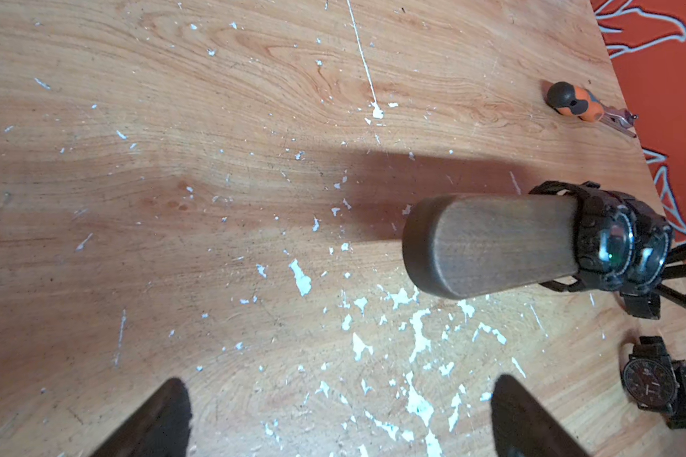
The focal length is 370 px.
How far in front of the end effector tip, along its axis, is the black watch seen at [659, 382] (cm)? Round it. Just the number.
17
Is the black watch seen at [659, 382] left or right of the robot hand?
right
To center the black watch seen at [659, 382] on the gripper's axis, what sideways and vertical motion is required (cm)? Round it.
right by 30, down by 23
